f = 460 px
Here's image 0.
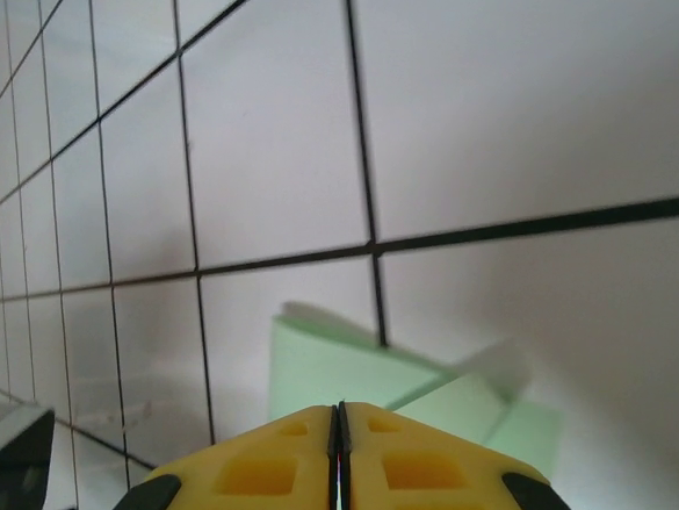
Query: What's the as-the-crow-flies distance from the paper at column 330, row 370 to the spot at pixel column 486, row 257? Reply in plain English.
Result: A string stretched from the paper at column 330, row 370 to the spot at pixel column 486, row 257 would measure 65 mm.
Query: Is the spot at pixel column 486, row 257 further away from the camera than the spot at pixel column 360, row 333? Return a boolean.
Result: False
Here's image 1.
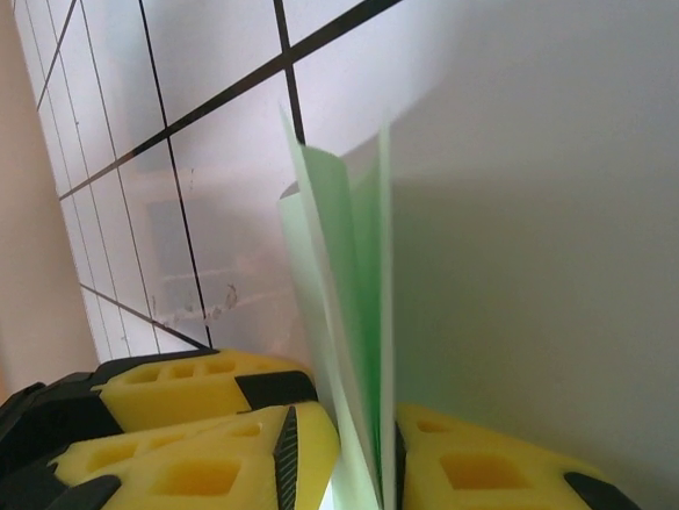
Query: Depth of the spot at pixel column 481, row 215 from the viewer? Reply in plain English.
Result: Judging by eye, the spot at pixel column 481, row 215 is 82 mm from the camera.
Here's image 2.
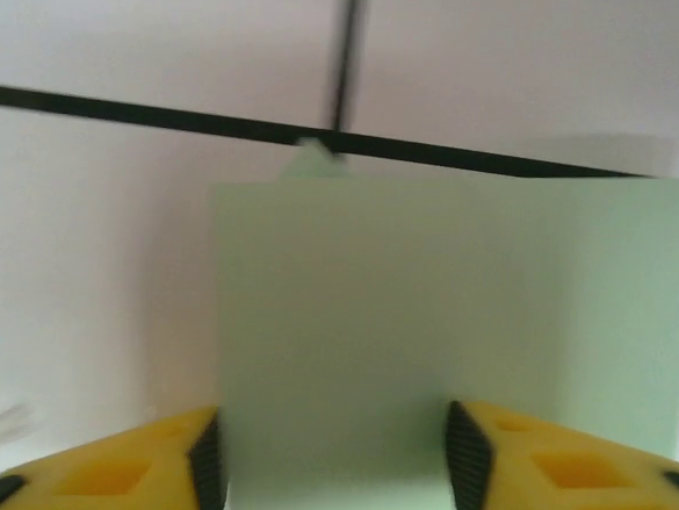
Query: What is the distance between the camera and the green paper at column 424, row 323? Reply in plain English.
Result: The camera sees the green paper at column 424, row 323 at a depth of 99 mm.
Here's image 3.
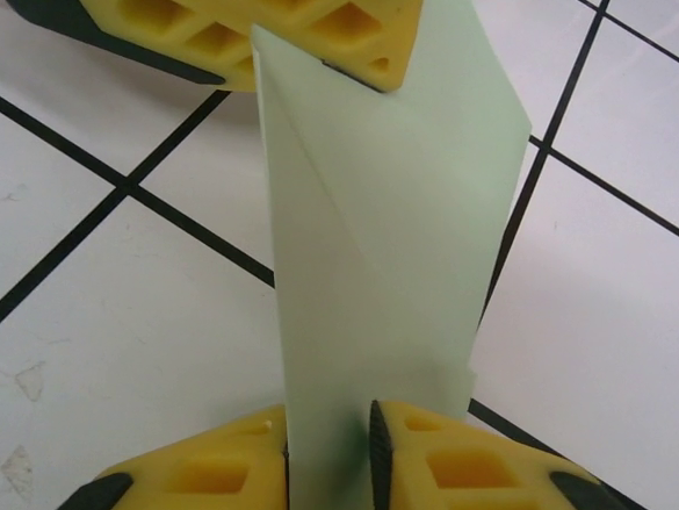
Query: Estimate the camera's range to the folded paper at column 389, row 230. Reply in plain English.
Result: In this image, the depth of the folded paper at column 389, row 230 is roughly 112 mm.
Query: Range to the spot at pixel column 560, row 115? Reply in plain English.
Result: The image puts the spot at pixel column 560, row 115 at a depth of 178 mm.
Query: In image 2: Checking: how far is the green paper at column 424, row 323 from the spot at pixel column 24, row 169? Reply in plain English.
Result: Straight-line distance, the green paper at column 424, row 323 to the spot at pixel column 24, row 169: 87 mm.
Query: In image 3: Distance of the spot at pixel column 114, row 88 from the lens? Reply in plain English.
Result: Relative to the camera, the spot at pixel column 114, row 88 sits at a depth of 132 mm.
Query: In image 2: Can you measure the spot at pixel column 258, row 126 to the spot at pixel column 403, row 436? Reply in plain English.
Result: In the real scene, the spot at pixel column 258, row 126 and the spot at pixel column 403, row 436 are separated by 74 mm, point to point.
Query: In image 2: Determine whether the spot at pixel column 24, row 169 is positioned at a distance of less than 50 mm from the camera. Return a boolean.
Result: False
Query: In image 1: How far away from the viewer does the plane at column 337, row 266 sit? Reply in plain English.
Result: The range from the camera to the plane at column 337, row 266 is 95 mm.
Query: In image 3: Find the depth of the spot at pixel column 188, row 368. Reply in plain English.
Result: The camera sees the spot at pixel column 188, row 368 at a depth of 106 mm.
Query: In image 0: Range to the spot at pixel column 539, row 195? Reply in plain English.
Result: From where the picture was taken, the spot at pixel column 539, row 195 is about 102 mm away.
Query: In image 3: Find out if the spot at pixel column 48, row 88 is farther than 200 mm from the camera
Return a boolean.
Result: False
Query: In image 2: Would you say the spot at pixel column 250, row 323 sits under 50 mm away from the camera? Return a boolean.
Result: False
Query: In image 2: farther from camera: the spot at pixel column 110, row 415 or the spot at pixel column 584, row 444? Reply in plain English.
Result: For the spot at pixel column 110, row 415 versus the spot at pixel column 584, row 444, the deeper object is the spot at pixel column 110, row 415.
